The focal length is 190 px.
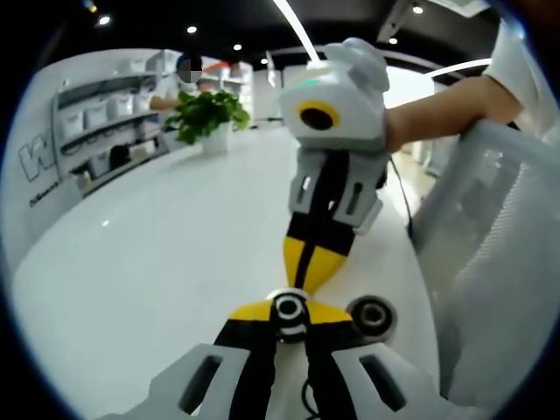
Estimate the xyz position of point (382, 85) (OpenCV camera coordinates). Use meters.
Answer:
(0.064, -0.085, 0.089)

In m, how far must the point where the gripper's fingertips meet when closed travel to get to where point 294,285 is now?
0.026

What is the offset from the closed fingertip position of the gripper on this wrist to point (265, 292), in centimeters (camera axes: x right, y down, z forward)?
(-2.1, 1.1, 3.9)

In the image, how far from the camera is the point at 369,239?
209mm

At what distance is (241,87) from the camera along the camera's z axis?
134.85 inches

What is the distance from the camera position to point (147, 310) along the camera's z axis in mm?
127

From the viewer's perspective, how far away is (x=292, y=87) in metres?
0.098

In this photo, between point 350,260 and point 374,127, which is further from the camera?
point 350,260

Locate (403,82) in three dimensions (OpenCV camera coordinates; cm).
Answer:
(306.9, -342.6, 318.7)

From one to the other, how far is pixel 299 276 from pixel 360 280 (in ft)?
0.206

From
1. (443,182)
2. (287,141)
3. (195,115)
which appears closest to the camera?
(443,182)

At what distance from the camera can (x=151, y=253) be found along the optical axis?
0.200 metres

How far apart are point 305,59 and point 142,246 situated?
5505mm

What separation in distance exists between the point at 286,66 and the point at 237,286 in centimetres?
553.6

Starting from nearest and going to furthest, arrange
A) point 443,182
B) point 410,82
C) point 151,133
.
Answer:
point 443,182
point 151,133
point 410,82

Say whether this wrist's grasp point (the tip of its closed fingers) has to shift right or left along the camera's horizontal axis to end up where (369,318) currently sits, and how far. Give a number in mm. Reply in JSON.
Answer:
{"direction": "right", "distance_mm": 55}

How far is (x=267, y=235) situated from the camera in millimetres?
227

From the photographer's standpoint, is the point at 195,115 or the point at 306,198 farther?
the point at 195,115

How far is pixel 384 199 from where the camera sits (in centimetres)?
29.6

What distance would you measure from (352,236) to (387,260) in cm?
8.5

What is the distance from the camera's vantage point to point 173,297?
0.478 ft

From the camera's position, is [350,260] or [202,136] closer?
[350,260]

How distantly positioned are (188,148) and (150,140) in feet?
5.787

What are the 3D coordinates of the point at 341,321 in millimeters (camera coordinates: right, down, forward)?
(27, 52, 78)

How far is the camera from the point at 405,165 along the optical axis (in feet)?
10.131

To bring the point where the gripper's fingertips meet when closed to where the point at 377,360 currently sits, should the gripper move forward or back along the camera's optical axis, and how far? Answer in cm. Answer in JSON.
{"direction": "back", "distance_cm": 7.0}

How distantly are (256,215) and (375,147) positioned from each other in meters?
0.193
